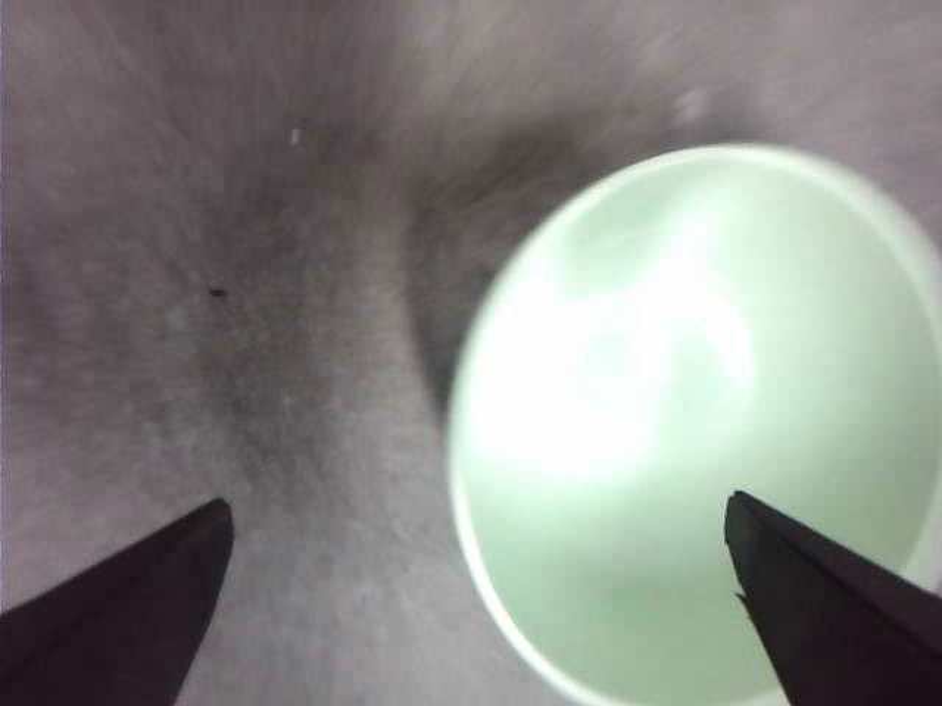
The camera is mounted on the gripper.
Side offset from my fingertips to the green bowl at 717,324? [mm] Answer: right by 73 millimetres
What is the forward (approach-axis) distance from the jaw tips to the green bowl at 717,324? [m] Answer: 0.096 metres
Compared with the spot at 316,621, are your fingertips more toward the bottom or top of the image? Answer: top
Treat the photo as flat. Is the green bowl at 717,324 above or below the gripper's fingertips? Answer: above
